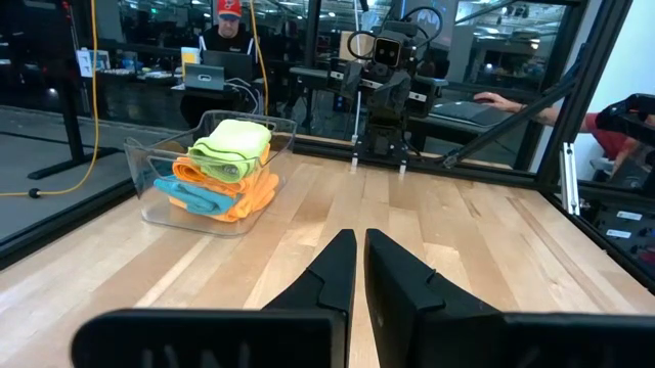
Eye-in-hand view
Work out how far the orange cloth near (187,172) is from the camera's viewpoint. No need to be exact. Use a full sentence.
The z-distance from the camera to the orange cloth near (187,172) is 41 centimetres.

Relative to the gripper, how far over to the left or right is the orange cloth near (187,172)? No need to be exact. Use a full sentence.
Relative to the jaws, the side-to-side position of the orange cloth near (187,172) is 19 centimetres to the left.

How far is the green towel near (235,143) laterally from where the fingertips are? No need to be exact. Use a full sentence.
Relative to the jaws, the side-to-side position of the green towel near (235,143) is 13 centimetres to the left.

how far ahead of the gripper tips is the green towel near (235,143) along its axis
No need to be exact. Use a full sentence.
The forward distance from the fingertips along the tool axis to the green towel near (235,143) is 33 centimetres.

